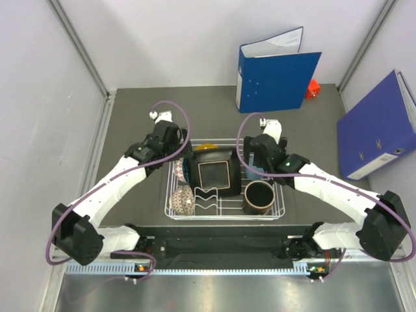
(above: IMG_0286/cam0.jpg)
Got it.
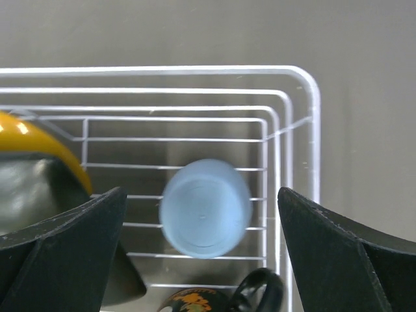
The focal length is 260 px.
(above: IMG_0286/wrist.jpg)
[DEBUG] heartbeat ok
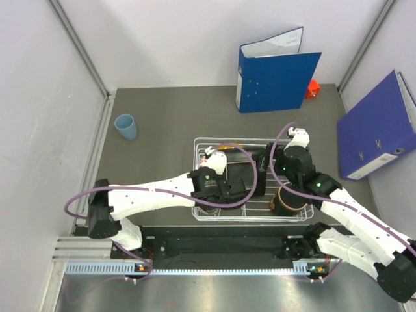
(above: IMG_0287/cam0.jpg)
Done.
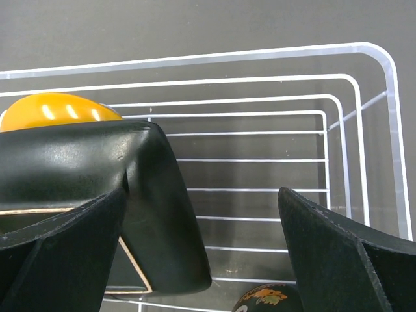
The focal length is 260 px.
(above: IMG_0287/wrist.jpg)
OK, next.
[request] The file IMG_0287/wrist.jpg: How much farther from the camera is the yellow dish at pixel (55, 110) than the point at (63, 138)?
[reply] The additional distance from the camera to the yellow dish at pixel (55, 110), beyond the point at (63, 138), is 3.3 cm.
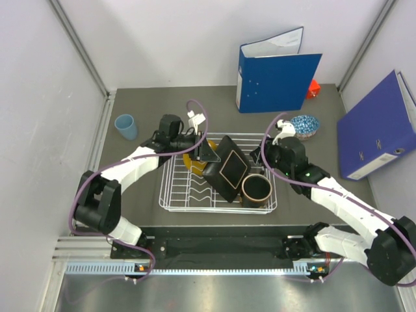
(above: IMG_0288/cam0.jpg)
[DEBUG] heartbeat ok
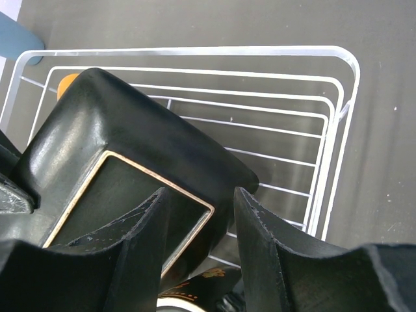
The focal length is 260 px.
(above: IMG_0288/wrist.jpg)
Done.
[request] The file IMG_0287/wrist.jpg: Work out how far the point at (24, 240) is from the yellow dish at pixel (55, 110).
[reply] The point at (24, 240) and the yellow dish at pixel (55, 110) are 15.4 cm apart.
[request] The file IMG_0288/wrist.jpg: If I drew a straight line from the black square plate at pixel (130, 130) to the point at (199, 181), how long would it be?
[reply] Measured in 3D, the distance from the black square plate at pixel (130, 130) to the point at (199, 181) is 6.5 cm.
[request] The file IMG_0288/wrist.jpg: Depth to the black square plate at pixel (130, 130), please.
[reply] Along the camera's viewing axis, the black square plate at pixel (130, 130) is 18.2 cm out.
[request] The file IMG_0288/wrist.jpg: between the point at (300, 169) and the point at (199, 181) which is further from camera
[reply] Of the pair the point at (300, 169) and the point at (199, 181), the one farther out is the point at (300, 169).
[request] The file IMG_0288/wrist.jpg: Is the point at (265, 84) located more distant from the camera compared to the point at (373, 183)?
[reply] yep
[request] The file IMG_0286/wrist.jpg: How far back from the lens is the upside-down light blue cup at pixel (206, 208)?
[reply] From the lens, the upside-down light blue cup at pixel (206, 208) is about 15.6 cm away.
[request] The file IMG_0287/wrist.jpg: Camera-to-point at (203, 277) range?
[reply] The camera depth at the point at (203, 277) is 21.4 cm.
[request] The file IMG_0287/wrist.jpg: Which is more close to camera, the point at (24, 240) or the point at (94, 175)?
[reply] Depth-wise, of the point at (24, 240) and the point at (94, 175), the nearer is the point at (24, 240).
